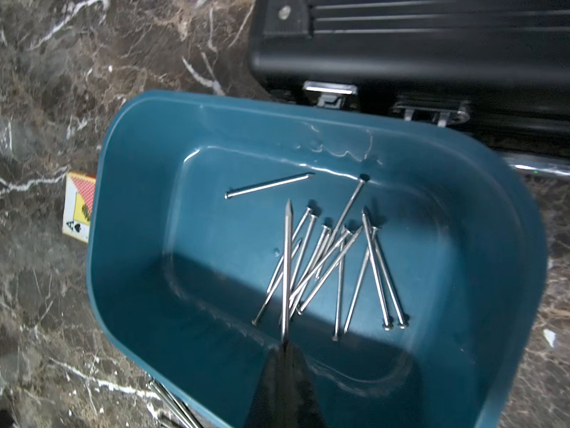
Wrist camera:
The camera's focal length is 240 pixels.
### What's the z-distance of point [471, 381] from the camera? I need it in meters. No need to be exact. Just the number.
0.10

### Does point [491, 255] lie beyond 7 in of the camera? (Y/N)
N.

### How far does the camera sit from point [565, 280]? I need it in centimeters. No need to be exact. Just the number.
13

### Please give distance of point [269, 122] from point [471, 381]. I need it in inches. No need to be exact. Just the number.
6

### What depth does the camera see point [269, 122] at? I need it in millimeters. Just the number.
131

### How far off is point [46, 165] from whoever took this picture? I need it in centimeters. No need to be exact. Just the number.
31

